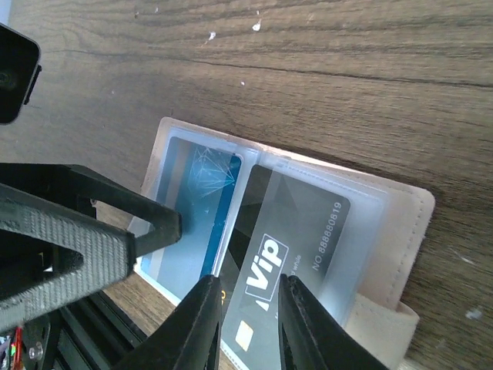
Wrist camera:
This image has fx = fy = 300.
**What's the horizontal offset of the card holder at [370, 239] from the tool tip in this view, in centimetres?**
Right 4.3cm.

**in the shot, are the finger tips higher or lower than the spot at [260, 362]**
Higher.

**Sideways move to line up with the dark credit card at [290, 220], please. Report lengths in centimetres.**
Right 1.7cm.

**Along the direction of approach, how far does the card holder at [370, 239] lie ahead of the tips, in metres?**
Approximately 0.018m.

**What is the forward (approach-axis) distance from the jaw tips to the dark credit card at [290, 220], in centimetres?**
Approximately 3.8cm.

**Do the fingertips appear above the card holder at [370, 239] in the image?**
No.

